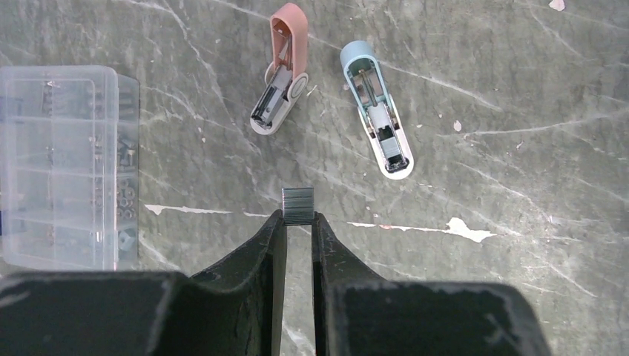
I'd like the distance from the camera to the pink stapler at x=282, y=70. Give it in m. 0.263
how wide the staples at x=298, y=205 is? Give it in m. 0.013
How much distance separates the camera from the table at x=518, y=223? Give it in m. 0.245
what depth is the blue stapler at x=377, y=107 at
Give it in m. 0.246
